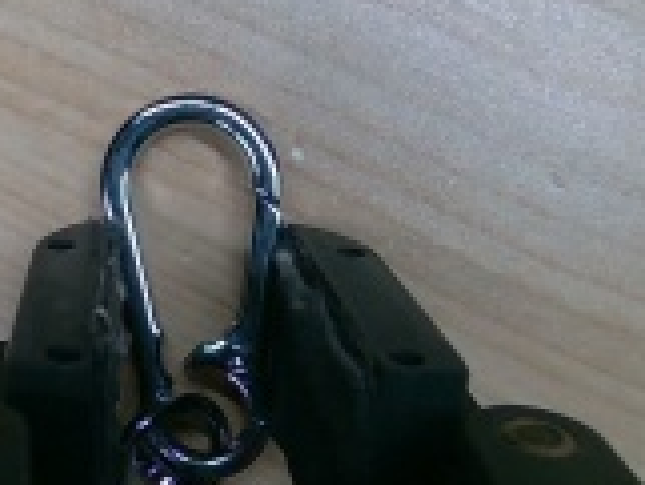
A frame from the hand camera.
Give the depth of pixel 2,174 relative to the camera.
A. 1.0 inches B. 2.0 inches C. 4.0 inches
C. 4.0 inches
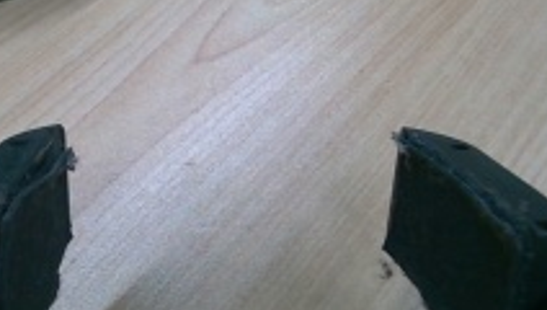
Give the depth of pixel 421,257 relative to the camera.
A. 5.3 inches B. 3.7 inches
B. 3.7 inches
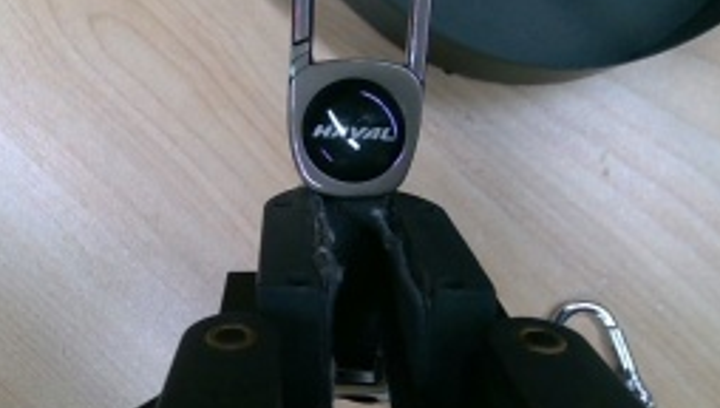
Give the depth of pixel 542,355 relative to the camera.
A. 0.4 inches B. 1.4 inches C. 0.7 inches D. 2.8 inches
D. 2.8 inches
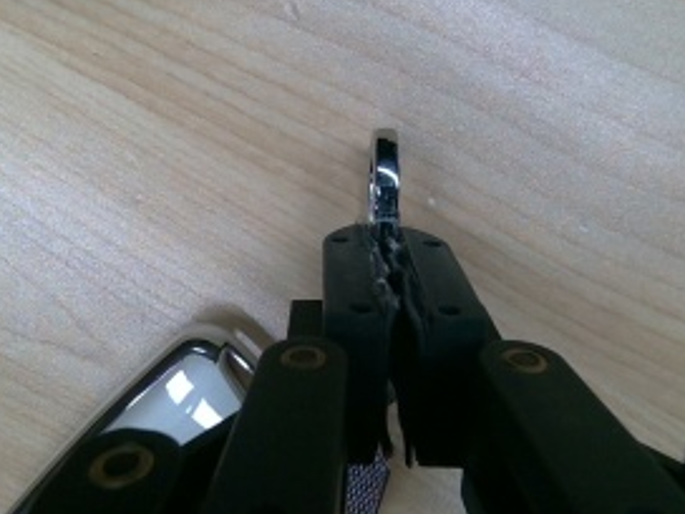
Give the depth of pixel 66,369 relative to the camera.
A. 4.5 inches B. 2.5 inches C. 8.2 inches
A. 4.5 inches
